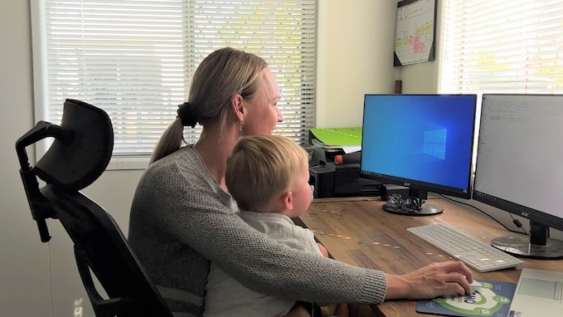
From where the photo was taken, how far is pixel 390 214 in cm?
200

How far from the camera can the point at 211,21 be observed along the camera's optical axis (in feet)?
8.63

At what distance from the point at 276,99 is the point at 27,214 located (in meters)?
1.59

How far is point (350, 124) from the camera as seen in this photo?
9.34ft

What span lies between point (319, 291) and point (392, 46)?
2.01 m

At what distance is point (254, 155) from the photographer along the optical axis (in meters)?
1.25

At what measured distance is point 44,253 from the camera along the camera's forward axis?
101 inches

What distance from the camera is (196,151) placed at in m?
1.36

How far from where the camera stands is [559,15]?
1.73 metres

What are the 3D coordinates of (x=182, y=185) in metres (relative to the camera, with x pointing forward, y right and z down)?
(1.18, -0.22, 0.06)

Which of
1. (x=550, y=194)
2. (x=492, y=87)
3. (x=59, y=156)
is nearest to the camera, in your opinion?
(x=59, y=156)

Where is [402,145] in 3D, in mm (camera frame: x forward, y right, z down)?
(2030, 461, -49)

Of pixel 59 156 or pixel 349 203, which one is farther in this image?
pixel 349 203

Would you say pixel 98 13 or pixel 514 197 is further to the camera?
pixel 98 13

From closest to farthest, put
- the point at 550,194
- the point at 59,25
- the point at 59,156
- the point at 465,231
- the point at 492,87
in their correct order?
the point at 59,156 < the point at 550,194 < the point at 465,231 < the point at 492,87 < the point at 59,25

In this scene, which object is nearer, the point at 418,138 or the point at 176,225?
the point at 176,225

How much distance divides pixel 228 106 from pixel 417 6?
1.54 meters

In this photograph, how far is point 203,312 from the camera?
4.02ft

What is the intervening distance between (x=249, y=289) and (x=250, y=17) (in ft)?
5.91

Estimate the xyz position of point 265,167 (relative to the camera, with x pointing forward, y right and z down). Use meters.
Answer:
(1.24, -0.04, 0.02)

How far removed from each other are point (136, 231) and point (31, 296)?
163cm

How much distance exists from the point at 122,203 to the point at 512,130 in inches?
71.3

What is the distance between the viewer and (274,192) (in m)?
1.26
